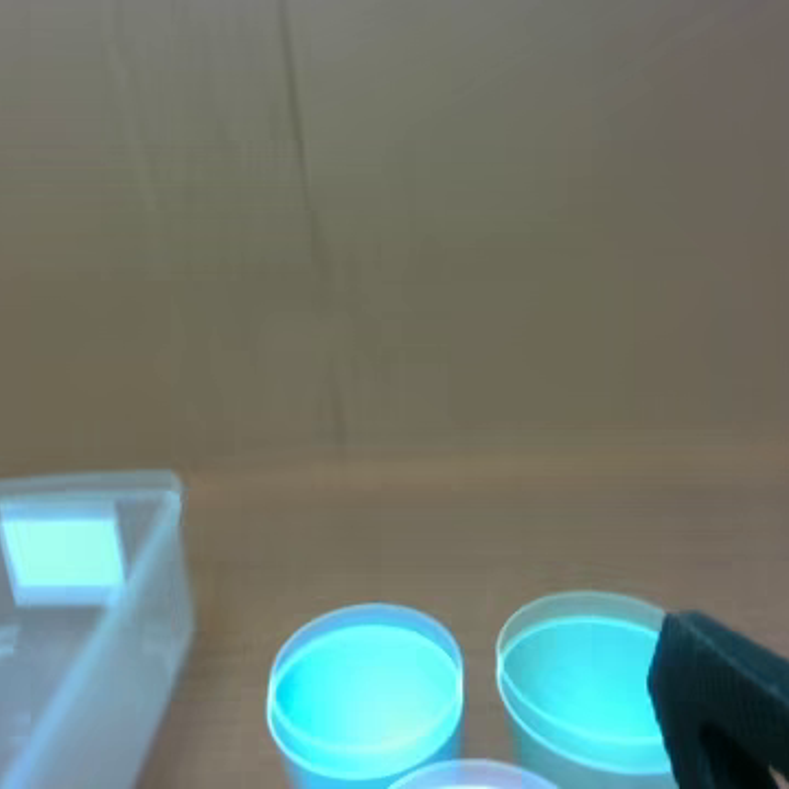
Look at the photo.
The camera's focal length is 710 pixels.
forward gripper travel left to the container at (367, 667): 0.161 meters
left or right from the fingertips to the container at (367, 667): right
